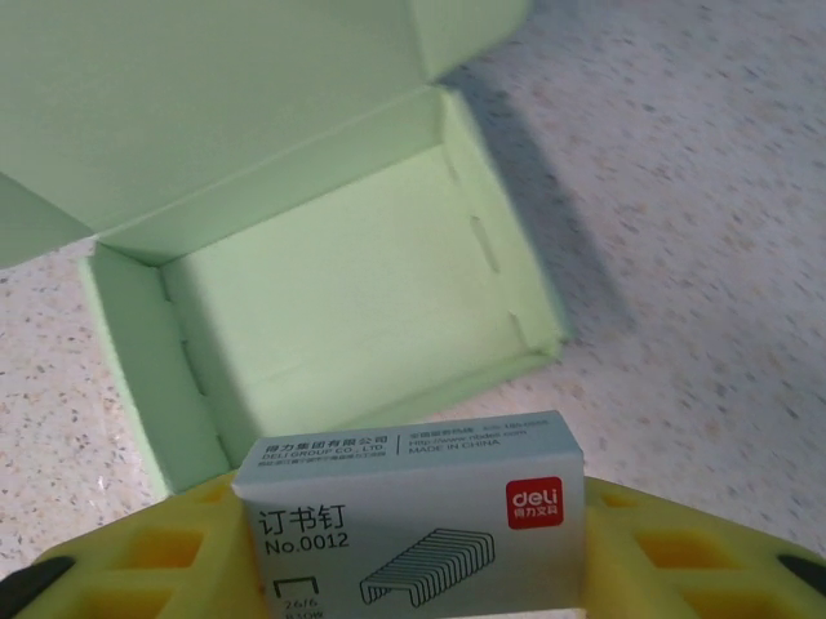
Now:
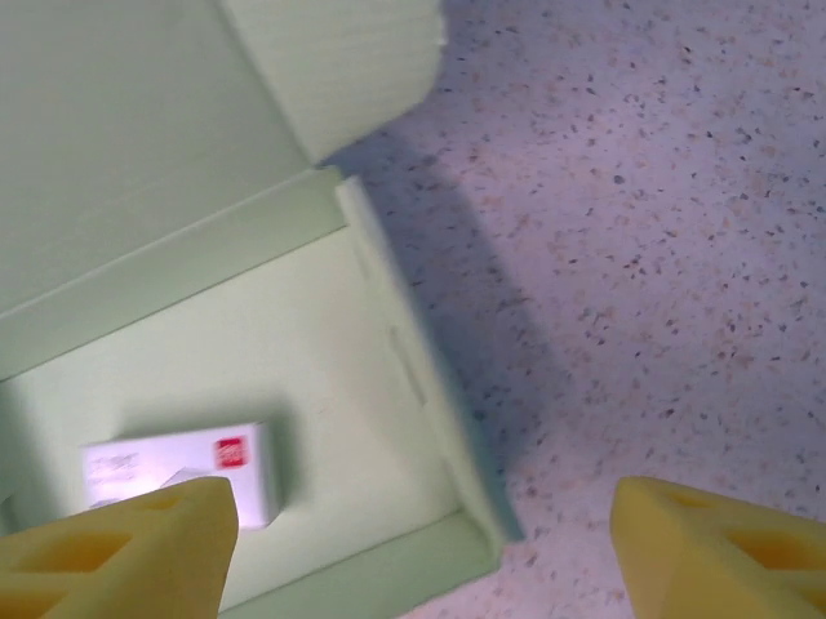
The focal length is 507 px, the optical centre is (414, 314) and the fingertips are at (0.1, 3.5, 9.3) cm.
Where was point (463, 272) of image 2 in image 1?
[528, 178]
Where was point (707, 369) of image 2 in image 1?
[717, 250]
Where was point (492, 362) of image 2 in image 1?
[550, 244]
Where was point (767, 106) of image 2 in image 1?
[768, 51]
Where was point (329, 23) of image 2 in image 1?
out of view
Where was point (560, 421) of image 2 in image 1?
[602, 288]
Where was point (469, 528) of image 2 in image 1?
[529, 355]
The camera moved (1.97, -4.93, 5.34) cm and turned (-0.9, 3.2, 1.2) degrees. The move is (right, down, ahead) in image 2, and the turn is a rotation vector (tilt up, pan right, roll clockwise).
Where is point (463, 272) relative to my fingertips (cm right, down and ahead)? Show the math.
Match in image 1: (528, 178)
Lens distortion: small
Corrected for the turn = (528, 178) rotated by (0.9, -3.2, -1.2) degrees = (496, 169)
Parallax in y = 169 - 272 = -103 px
Pixels from centre = 169 - 314 = -145 px
Depth = (focal length * move down - pixels from centre * move ahead) / parallax = (507 * (-4.93) - (-145) * 5.34) / (-103) = (-2499.51 - (-774.3)) / (-103) = -1725.21 / (-103) = 16.7 cm
Right of the camera = (x - centre x) * depth / focal length = (463 - 414) * 16.7 / 507 = 1.6 cm
Down from the camera = (y - centre y) * depth / focal length = (272 - 314) * 16.7 / 507 = -1.4 cm
Offset = (right, down, depth) - fingertips = (1.6, -1.4, 16.7) - (0.1, 3.5, 9.3) = (1.5, -4.9, 7.4) cm
Between the fingers? no
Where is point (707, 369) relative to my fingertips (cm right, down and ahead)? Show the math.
Match in image 1: (717, 250)
Lens distortion: small
Corrected for the turn = (717, 250) rotated by (0.9, -3.2, -1.2) degrees = (679, 238)
Parallax in y = 238 - 369 = -131 px
Pixels from centre = 238 - 314 = -76 px
Depth = (focal length * move down - pixels from centre * move ahead) / parallax = (507 * (-4.93) - (-76) * 5.34) / (-131) = (-2499.51 - (-405.84)) / (-131) = -2093.67 / (-131) = 16.0 cm
Right of the camera = (x - centre x) * depth / focal length = (707 - 414) * 16.0 / 507 = 9.2 cm
Down from the camera = (y - centre y) * depth / focal length = (369 - 314) * 16.0 / 507 = 1.7 cm
Offset = (right, down, depth) - fingertips = (9.2, 1.7, 16.0) - (0.1, 3.5, 9.3) = (9.1, -1.8, 6.7) cm
Between the fingers? no
